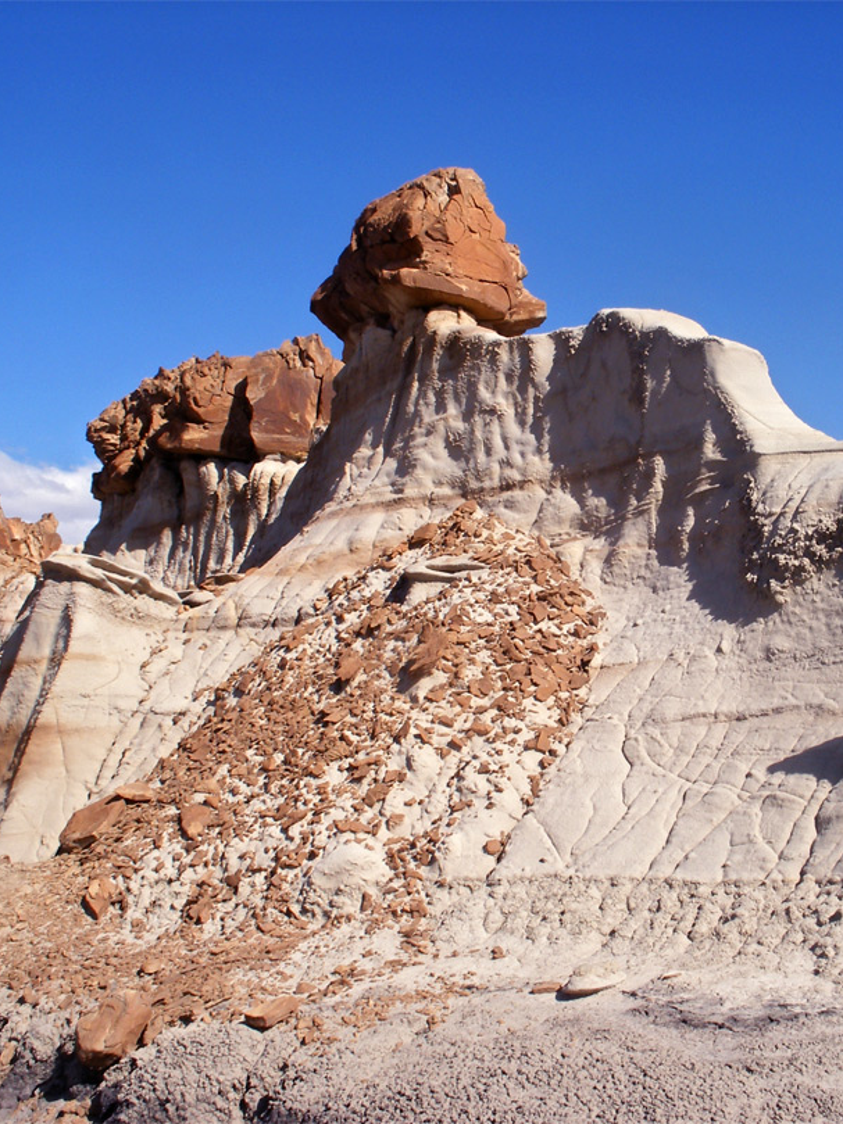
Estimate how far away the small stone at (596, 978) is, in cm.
623.8
